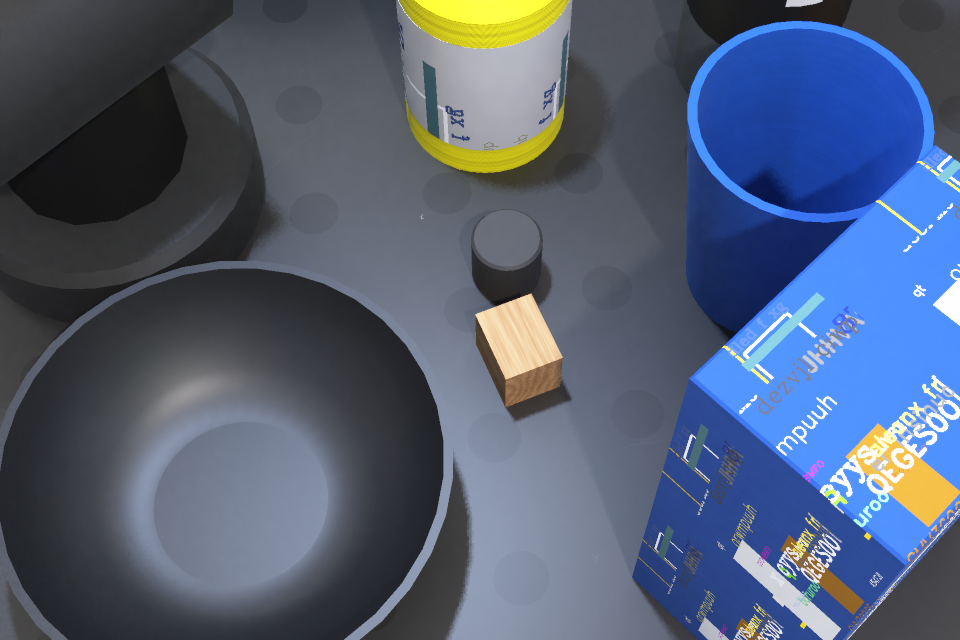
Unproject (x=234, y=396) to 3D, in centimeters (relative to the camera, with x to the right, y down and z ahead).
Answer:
(-8.5, 2.6, 48.7)

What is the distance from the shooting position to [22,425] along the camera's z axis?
17.66 inches

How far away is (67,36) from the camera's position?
1.293 ft

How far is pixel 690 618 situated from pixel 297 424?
147 mm

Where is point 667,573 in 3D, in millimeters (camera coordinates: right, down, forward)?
(57, 77, 430)

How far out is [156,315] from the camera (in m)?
0.474

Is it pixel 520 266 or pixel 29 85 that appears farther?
pixel 520 266

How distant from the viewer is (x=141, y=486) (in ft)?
1.550

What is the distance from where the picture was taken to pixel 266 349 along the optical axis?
1.590ft

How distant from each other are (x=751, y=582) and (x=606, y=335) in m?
0.141

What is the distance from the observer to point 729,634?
1.389 ft

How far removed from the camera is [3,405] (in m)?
0.492

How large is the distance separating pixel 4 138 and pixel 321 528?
0.161 meters

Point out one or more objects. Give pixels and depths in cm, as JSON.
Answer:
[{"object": "bowl", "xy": [223, 462], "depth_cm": 47.7}, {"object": "block", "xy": [518, 350], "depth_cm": 47.4}]

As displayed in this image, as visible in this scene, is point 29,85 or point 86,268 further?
point 86,268

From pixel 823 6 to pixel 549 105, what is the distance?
0.334 ft

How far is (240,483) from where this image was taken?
47.3 cm

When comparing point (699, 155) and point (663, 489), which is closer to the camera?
point (663, 489)
